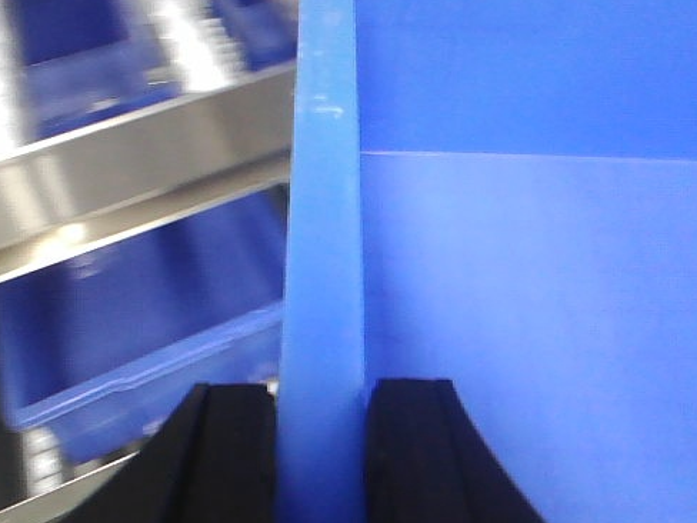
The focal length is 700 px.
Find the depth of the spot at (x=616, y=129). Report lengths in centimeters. Approximately 32.1 cm.
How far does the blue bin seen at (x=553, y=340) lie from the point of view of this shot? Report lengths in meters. Close to 0.307 m.
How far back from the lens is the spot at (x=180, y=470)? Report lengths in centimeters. Roughly 8.5 cm from the viewpoint.
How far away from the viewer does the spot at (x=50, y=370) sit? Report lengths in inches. The spot at (x=50, y=370) sits about 33.7 in away.
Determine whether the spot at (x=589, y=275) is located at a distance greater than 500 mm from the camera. No.
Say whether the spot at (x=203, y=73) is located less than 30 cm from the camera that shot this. No.
